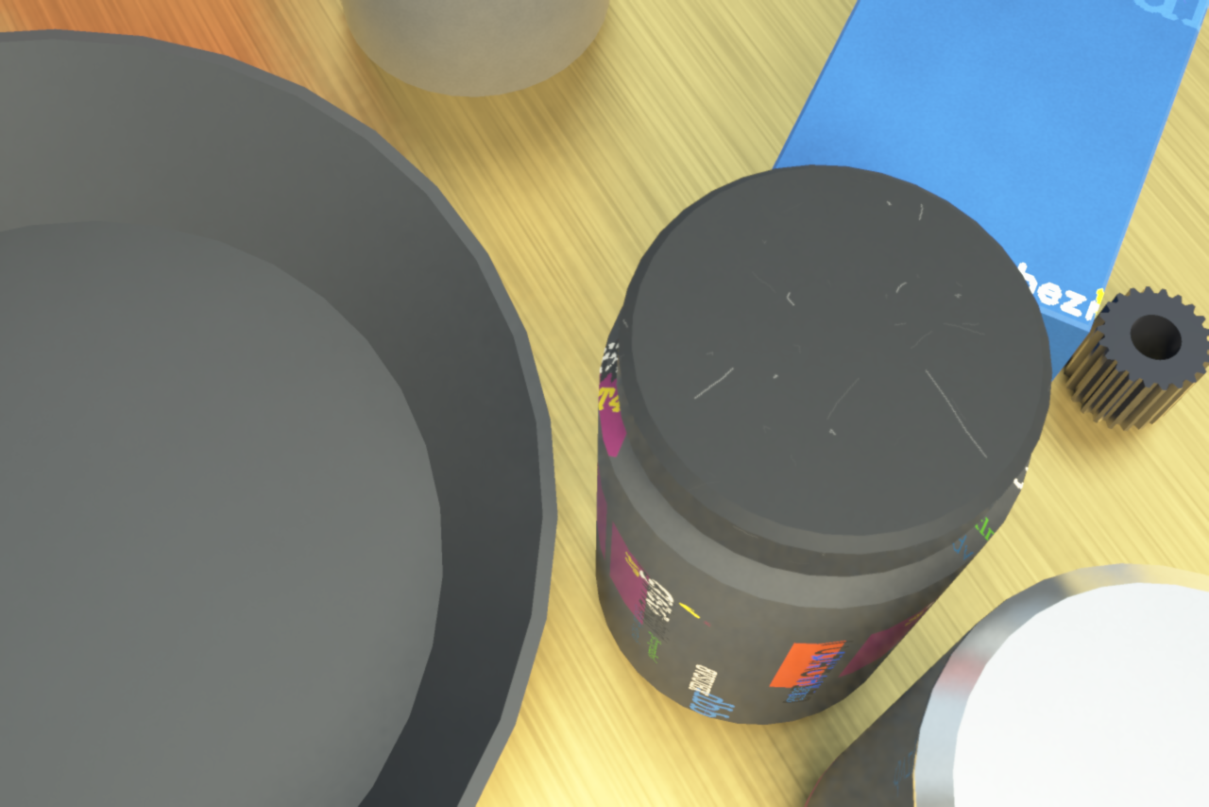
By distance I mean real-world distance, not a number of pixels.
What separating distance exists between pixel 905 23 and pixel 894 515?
0.138 m

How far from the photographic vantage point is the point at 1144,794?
16.7 centimetres

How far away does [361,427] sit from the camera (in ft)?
1.033

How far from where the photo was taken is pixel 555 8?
0.339m

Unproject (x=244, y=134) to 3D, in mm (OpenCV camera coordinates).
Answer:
(-86, -64, 315)

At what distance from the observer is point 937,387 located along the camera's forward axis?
0.193 meters

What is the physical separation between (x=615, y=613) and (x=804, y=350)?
9.8 cm

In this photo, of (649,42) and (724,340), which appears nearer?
(724,340)

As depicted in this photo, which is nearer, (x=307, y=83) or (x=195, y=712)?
(x=195, y=712)

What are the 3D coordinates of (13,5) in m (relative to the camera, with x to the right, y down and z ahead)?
(-0.165, -0.111, 0.370)

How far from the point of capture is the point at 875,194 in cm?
20.6

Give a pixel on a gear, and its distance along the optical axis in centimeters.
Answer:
(1131, 375), 30.1 centimeters

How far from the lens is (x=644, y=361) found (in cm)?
19.4

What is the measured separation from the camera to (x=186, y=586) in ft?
0.979

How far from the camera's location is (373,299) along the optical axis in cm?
31.7

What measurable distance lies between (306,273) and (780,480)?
178 millimetres

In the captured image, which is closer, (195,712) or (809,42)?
(195,712)

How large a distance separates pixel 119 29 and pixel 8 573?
157mm
